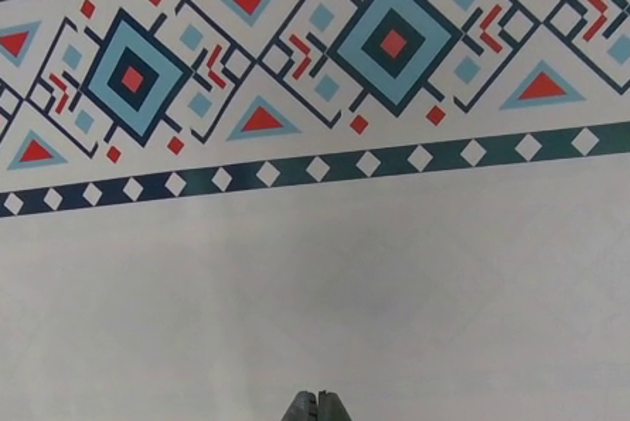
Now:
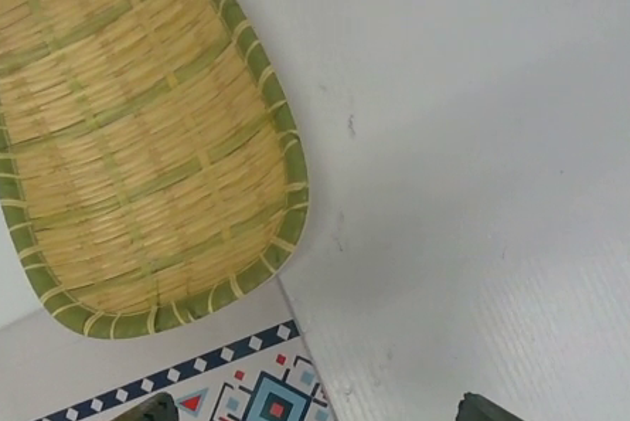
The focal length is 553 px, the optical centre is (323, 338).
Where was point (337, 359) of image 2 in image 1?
out of view
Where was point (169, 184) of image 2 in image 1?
out of view
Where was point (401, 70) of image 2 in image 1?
out of view
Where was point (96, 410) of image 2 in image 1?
out of view
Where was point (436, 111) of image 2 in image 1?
out of view
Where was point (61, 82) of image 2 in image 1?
out of view
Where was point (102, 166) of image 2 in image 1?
out of view
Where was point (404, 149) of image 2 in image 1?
out of view
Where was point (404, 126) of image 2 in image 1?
out of view
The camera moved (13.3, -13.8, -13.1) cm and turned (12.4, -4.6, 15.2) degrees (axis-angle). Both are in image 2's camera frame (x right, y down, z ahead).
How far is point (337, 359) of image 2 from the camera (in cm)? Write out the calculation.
Match in image 1: out of view, so can't triangulate
Estimated depth ≈ 30.5 cm
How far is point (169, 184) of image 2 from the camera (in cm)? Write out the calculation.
Match in image 1: out of view, so can't triangulate
Estimated depth ≈ 31.1 cm
